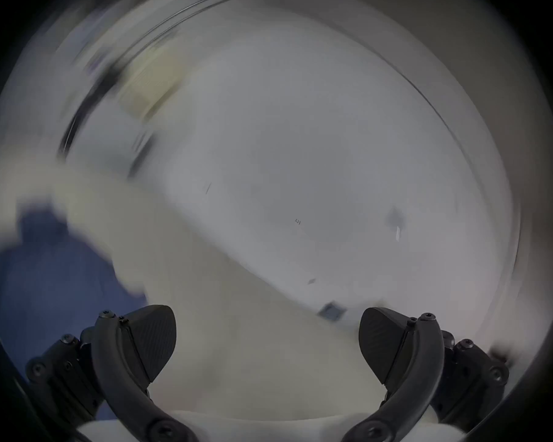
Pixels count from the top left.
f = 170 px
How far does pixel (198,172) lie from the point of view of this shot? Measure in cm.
Around 111.8 centimeters.
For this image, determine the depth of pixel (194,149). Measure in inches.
Looks like 43.8 inches.
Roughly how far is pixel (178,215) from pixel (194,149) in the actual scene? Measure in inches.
approx 19.7 inches
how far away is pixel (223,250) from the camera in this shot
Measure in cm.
Maybe 113.2 centimeters.
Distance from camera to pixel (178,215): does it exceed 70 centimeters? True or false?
True
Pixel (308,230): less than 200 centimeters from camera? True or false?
True
